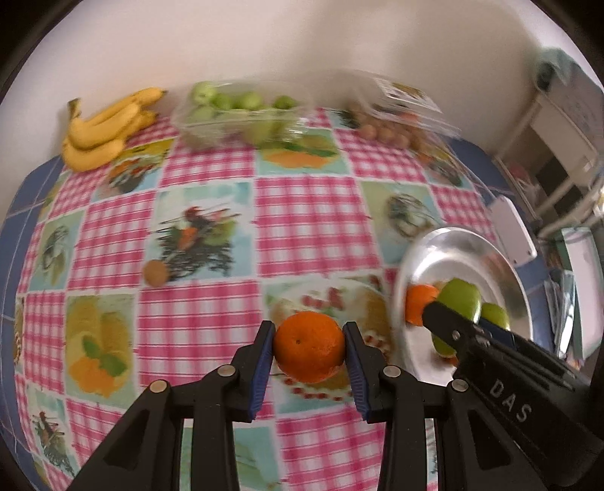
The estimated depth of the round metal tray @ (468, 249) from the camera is 0.241m.
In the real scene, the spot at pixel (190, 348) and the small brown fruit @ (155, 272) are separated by 0.073m, point to point.
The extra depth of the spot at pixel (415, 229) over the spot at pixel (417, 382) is 0.191m.
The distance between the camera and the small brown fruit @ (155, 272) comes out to 0.174m.
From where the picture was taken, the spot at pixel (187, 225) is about 0.217m away.
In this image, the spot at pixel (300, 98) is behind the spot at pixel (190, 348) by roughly 0.104m.
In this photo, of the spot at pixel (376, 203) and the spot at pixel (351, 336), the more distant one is the spot at pixel (376, 203).
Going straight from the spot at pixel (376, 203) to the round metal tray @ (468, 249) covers 0.134m.
